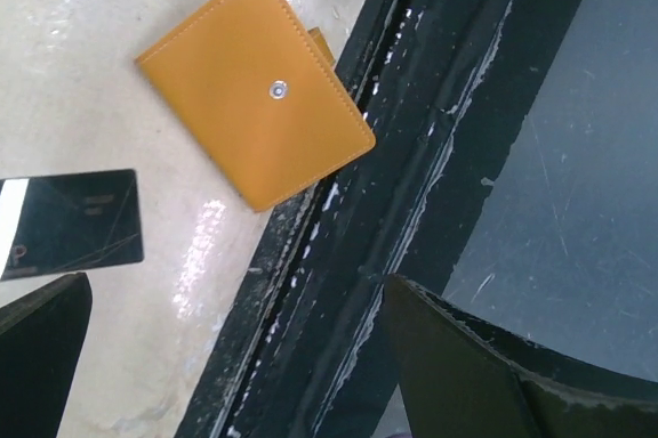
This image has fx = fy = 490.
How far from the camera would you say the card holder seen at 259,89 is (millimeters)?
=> 236 mm
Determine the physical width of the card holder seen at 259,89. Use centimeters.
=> 10.2 cm
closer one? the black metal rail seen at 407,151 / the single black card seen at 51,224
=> The single black card
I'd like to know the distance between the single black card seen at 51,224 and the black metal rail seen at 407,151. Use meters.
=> 0.210 m
